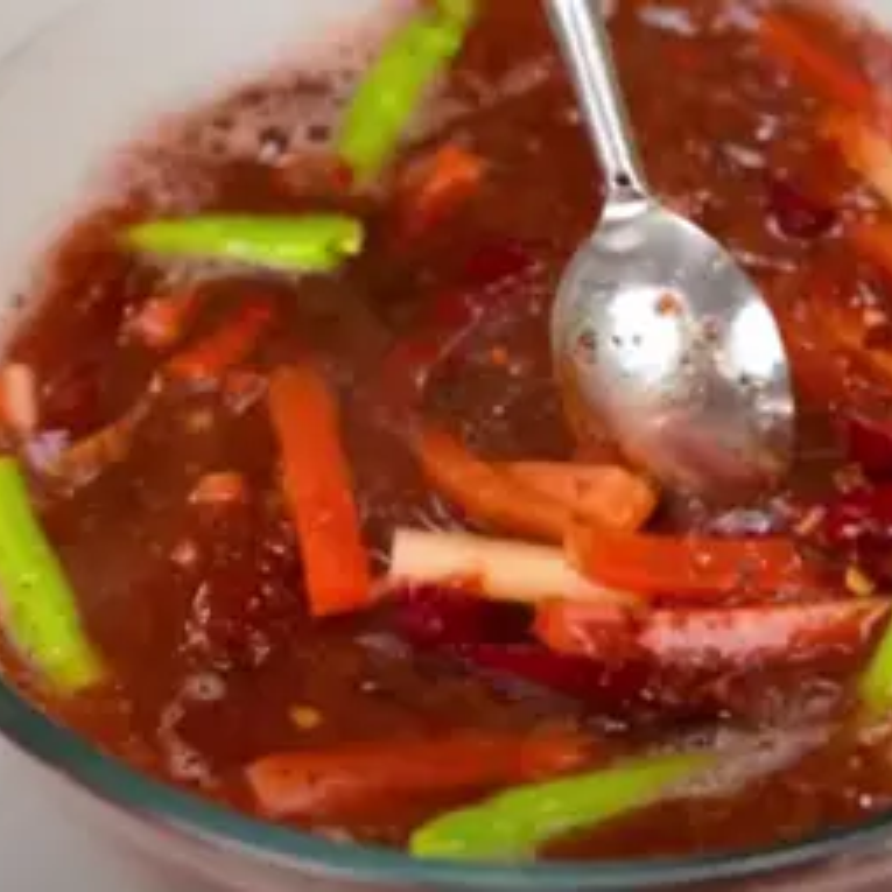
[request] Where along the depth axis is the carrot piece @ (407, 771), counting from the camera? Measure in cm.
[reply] 55.1 centimeters.
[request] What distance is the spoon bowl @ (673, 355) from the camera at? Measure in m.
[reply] 0.627 meters.
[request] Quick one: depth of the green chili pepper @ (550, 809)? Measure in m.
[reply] 0.535 meters.
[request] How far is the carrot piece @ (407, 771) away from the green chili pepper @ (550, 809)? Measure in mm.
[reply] 29 millimeters.
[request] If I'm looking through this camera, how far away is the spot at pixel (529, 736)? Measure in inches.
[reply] 22.0 inches.
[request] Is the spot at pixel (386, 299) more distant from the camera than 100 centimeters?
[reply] No.
